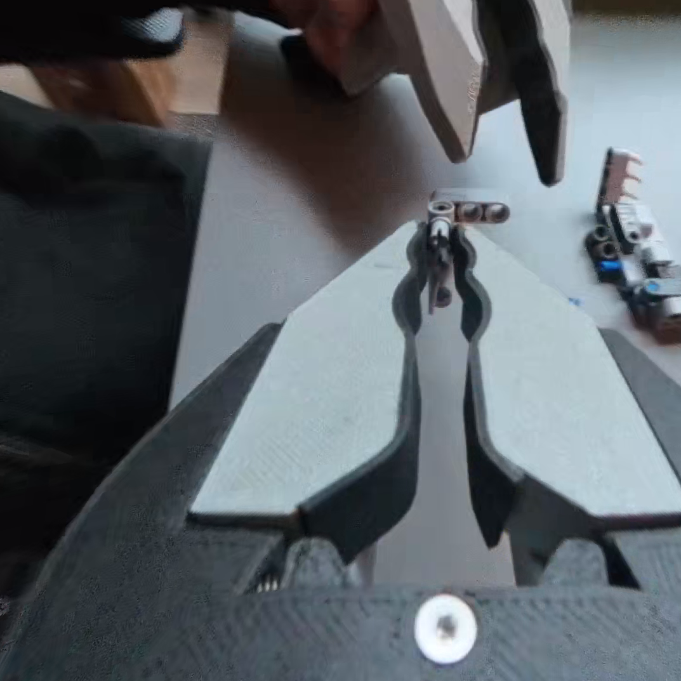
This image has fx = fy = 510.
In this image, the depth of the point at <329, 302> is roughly 104 millimetres.
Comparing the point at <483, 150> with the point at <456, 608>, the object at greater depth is the point at <483, 150>.
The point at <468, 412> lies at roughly 176 millimetres from the camera.
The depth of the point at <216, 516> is 71 millimetres.
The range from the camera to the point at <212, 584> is 64 millimetres.
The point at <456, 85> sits 126 millimetres from the camera.
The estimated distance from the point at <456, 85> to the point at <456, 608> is 120 millimetres.
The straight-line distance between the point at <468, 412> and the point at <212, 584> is 126 millimetres.
